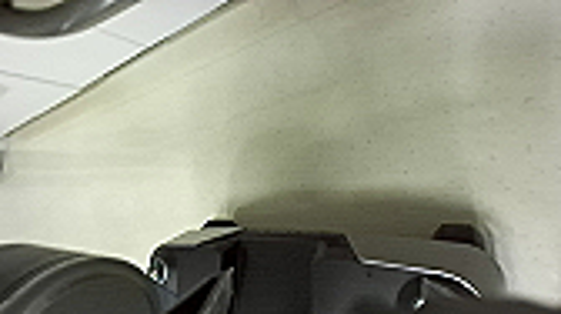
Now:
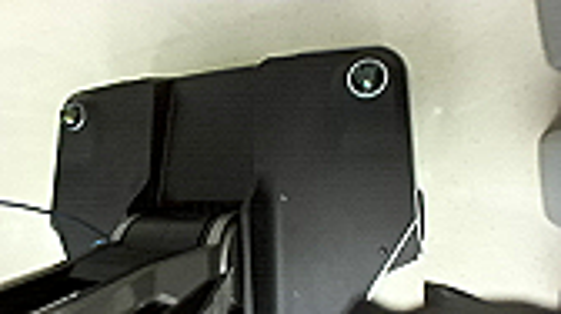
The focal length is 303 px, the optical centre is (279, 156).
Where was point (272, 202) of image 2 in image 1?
out of view
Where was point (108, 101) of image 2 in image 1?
[185, 264]
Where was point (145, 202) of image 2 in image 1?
out of view
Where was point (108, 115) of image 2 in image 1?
[185, 277]
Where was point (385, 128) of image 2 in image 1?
out of view
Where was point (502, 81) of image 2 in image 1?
out of view
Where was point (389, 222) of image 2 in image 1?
out of view
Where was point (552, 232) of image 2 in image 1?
out of view
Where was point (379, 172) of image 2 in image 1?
out of view
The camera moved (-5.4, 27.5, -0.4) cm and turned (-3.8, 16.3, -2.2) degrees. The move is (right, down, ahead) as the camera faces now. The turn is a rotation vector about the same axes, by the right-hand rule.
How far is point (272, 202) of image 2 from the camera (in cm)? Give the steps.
Match in image 1: out of view, so can't triangulate
Estimated depth ≈ 43.2 cm
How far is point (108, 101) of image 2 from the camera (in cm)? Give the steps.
Match in image 1: (185, 264)
Lens distortion: small
With the camera's turn undone = (185, 264) rotated by (3.8, -16.3, 2.2) degrees = (77, 250)
Disparity in y = 250 − 101 = 149 px
Pixels from centre = 250 − 156 = 94 px
Depth = (focal length × move down − pixels from centre × move ahead) ÷ disparity = (303 × 27.5 − 94 × (-0.4)) ÷ 149 = (8332.5 − (-37.6)) ÷ 149 = 8370.1 ÷ 149 = 56.2 cm
